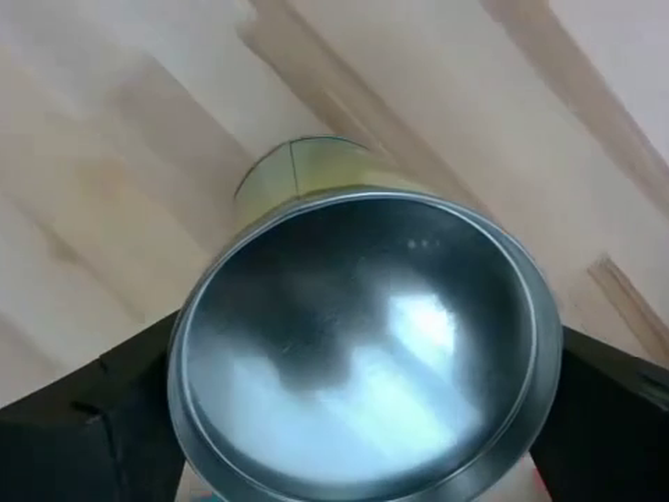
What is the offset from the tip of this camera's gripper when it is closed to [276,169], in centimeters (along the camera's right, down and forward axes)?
(-3.2, -5.3, 8.5)

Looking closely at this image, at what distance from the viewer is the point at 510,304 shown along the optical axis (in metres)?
0.082

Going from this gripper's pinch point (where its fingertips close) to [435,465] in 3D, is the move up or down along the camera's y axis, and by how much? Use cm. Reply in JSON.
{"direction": "down", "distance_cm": 2.3}

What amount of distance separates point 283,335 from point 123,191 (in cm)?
15.9

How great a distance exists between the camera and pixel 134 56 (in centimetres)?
19.3

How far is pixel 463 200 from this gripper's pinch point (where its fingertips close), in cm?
11.9

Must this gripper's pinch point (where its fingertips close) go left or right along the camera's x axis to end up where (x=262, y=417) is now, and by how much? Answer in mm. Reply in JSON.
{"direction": "left", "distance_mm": 20}

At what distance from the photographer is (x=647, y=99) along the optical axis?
0.654ft

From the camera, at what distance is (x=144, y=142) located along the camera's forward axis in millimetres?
202

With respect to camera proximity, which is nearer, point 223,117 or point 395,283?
point 395,283

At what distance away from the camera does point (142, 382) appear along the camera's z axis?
6.9cm

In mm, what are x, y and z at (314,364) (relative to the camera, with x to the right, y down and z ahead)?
(-4, 21, 83)

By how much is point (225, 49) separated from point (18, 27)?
0.089 m

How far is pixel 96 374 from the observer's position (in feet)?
0.226

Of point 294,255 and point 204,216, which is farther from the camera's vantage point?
point 204,216

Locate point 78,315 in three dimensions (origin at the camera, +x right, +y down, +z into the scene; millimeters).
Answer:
(-127, 32, 222)

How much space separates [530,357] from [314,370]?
0.039 meters

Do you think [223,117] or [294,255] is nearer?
[294,255]

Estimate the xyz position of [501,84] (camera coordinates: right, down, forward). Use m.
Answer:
(0.071, -0.072, 0.197)

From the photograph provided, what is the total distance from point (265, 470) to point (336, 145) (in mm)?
147

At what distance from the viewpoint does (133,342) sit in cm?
8.1

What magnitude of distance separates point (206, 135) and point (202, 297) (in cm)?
14.3

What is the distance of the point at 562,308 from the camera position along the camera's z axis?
222 millimetres

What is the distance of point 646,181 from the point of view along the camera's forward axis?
0.682 ft

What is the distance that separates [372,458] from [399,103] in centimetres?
15.3
